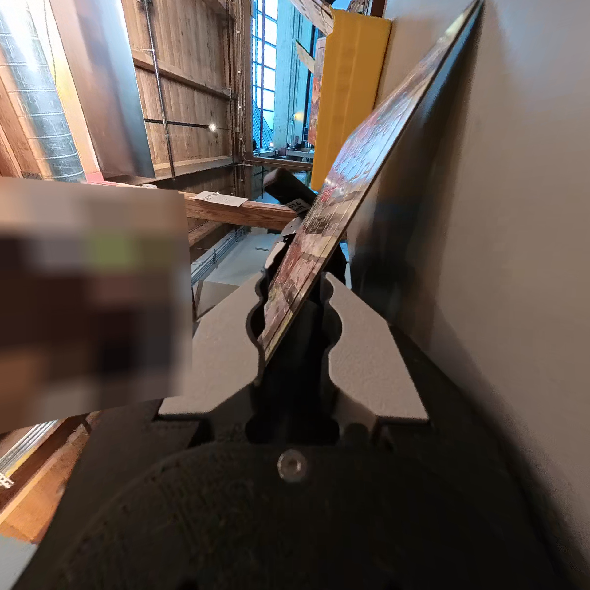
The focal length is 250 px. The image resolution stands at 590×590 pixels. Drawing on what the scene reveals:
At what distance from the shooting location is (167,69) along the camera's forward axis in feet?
10.836

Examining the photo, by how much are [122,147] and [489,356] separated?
2.943 m

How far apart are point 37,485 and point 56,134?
11.674 feet

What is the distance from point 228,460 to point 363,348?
51 mm

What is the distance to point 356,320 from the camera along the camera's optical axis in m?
0.095

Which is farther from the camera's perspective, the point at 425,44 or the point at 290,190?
the point at 290,190

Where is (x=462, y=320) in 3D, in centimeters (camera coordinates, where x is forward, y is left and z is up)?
(9.0, -6.1, -0.9)

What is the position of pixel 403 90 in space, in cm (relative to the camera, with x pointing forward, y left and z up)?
(15.8, -6.9, 13.0)

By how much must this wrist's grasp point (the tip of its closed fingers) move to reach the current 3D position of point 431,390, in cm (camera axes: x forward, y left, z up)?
(-8.3, -3.8, -4.1)

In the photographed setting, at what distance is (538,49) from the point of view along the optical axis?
0.074 meters

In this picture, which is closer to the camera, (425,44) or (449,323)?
(449,323)

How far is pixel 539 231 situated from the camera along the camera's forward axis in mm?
64

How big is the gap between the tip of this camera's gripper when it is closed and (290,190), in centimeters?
26.1

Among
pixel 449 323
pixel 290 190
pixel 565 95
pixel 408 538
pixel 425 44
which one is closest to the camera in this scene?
pixel 408 538

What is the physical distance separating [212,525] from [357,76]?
595 mm

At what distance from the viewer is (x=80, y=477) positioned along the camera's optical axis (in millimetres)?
51

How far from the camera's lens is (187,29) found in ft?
13.044

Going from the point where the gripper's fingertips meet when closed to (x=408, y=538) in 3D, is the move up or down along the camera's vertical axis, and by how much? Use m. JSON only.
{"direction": "down", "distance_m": 0.055}

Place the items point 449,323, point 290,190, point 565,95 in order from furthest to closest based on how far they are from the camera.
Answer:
point 290,190 > point 449,323 > point 565,95

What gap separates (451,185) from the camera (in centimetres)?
11.4

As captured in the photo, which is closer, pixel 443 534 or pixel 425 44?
pixel 443 534

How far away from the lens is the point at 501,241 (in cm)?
7.7

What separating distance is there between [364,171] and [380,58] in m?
0.443

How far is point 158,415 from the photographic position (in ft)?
0.207

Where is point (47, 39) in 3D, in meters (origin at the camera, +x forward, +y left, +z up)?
(1.719, 1.721, 1.772)

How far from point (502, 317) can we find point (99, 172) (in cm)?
312.9

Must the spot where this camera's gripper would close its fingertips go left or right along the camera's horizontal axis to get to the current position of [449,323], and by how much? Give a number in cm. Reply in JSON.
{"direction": "right", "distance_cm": 6.1}
